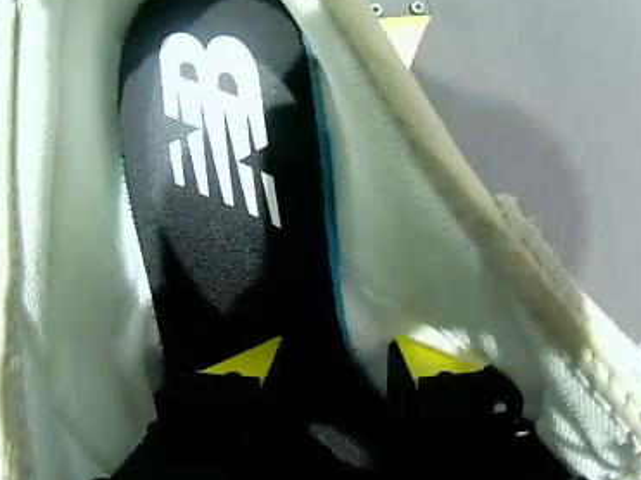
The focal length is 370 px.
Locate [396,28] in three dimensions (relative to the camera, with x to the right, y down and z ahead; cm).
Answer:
(1.8, -5.2, 7.7)

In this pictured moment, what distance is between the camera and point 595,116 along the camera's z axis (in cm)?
12.6

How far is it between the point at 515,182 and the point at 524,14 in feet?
0.264

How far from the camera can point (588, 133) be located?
0.127 meters

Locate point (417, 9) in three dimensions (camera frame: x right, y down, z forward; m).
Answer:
(0.023, -0.056, 0.074)

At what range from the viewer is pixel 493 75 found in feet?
0.417

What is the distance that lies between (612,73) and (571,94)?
0.036 metres

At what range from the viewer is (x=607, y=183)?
0.128m

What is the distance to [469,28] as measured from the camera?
0.126 metres

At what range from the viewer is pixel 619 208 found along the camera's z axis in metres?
0.128

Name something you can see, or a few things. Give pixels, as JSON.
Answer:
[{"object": "black insole", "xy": [220, 156]}]

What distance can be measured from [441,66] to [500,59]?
0.028 metres

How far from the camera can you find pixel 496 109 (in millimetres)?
128

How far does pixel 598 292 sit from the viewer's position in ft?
0.431

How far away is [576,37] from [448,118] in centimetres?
8.8
